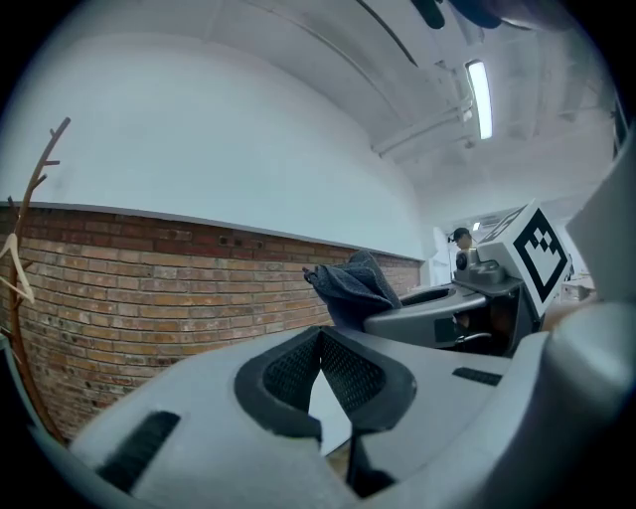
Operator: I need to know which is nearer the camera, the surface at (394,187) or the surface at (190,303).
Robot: The surface at (190,303).
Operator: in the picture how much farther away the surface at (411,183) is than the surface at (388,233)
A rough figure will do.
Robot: Approximately 1.1 m.
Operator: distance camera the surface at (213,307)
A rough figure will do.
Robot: Approximately 0.6 m.
